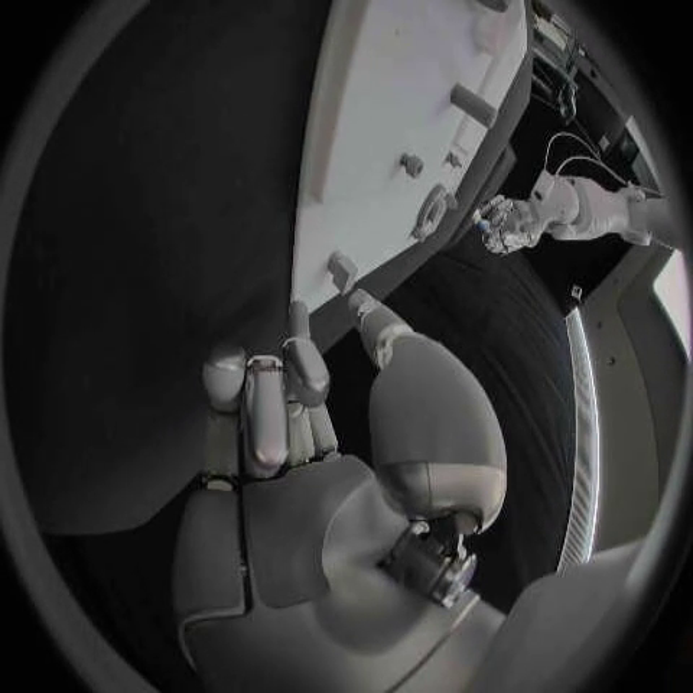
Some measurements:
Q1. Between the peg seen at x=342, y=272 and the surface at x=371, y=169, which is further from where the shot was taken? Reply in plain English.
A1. Comparing the peg seen at x=342, y=272 and the surface at x=371, y=169, the more distant object is the peg seen at x=342, y=272.

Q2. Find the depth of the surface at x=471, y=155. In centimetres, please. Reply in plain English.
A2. The surface at x=471, y=155 sits 23.2 cm from the camera.

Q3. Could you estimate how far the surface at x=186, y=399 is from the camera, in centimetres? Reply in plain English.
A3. The surface at x=186, y=399 has a depth from the camera of 13.3 cm.

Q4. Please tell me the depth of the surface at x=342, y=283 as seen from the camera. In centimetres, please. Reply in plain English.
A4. The range from the camera to the surface at x=342, y=283 is 15.9 cm.

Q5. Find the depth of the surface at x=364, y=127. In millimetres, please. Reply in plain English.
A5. From where the picture was taken, the surface at x=364, y=127 is about 75 mm away.

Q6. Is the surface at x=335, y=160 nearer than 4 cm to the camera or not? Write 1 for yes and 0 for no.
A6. 0

